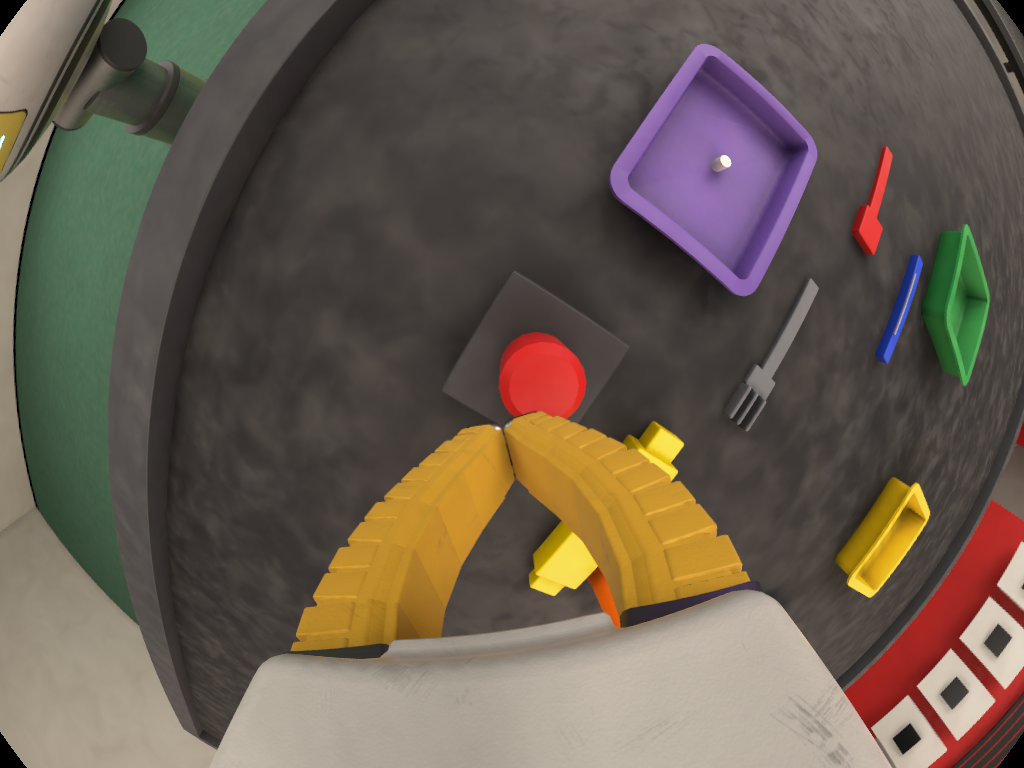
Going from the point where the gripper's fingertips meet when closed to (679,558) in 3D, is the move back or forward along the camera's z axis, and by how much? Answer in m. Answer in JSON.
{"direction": "back", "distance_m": 0.105}

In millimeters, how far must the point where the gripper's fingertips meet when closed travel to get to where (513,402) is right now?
32

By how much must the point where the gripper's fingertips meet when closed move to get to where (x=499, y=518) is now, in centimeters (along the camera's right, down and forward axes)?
(-0.9, 8.5, 13.6)

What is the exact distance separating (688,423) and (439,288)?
0.223 metres

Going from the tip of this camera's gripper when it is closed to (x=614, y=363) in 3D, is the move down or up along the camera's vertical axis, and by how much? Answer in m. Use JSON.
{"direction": "up", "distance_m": 0.042}

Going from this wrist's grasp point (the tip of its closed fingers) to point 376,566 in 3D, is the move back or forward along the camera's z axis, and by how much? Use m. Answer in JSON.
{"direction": "back", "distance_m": 0.087}

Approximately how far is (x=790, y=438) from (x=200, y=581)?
0.736 meters

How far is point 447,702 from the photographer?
0.034 meters

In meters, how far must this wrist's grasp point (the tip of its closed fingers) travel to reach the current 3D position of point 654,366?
0.158

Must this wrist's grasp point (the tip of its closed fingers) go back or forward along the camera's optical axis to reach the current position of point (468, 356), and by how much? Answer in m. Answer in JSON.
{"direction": "forward", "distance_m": 0.065}

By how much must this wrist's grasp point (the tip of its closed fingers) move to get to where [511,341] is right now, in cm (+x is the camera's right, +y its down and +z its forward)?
(0.1, -5.5, 6.3)

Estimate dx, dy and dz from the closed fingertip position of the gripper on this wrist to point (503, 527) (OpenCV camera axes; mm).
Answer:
(-6, 94, 139)

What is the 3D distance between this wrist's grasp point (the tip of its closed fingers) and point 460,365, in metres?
0.083

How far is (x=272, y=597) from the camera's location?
0.333 m

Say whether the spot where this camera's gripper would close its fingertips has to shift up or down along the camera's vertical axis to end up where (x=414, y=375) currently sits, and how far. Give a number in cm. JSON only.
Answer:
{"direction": "up", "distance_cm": 3.5}

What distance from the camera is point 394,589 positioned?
0.073 meters

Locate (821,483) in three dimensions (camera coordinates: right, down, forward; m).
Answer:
(0.353, 0.113, 0.312)

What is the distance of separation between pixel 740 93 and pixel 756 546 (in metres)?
0.448

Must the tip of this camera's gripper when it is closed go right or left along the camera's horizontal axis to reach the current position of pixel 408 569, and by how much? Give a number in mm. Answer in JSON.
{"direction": "left", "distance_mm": 24}

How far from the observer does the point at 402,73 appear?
206 mm
